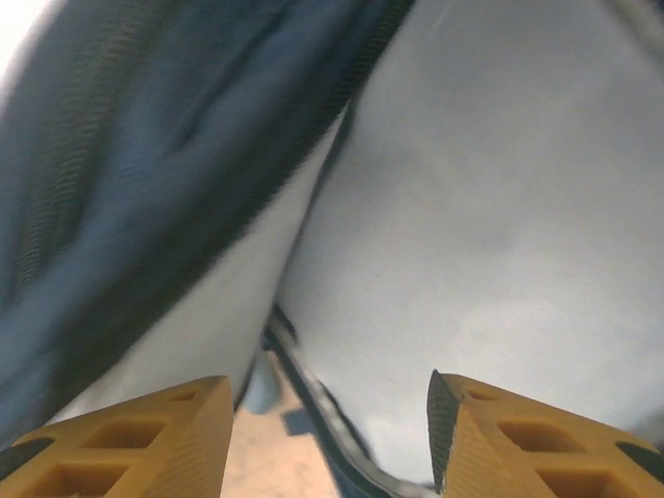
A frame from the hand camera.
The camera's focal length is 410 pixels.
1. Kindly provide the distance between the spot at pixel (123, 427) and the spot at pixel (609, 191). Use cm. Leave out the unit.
13.7
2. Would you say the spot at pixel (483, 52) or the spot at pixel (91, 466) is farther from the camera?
spot at pixel (483, 52)
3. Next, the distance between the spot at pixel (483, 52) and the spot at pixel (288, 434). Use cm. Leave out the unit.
41.7
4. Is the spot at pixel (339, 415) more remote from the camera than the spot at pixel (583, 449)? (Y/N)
Y
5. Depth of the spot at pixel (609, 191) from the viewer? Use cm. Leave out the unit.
11.9
